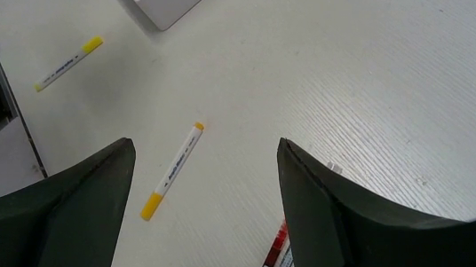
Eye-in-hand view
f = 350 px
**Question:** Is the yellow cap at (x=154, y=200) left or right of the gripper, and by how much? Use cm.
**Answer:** 6.9 left

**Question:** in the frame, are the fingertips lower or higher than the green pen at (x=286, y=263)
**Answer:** higher

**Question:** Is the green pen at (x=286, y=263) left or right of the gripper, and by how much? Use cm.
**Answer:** 6.8 right

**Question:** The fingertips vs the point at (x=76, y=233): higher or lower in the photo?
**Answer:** higher

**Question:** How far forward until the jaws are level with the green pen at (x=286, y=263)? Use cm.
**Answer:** 1.1

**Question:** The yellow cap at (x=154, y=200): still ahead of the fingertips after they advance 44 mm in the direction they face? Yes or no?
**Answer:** yes

